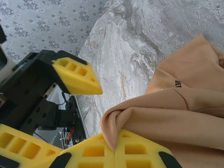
depth of point column 46, row 127:
0.432m
point column 20, row 98 vs point column 140, row 101 closest:
Point column 140, row 101
more distant: point column 199, row 55 or point column 74, row 8:
Point column 74, row 8
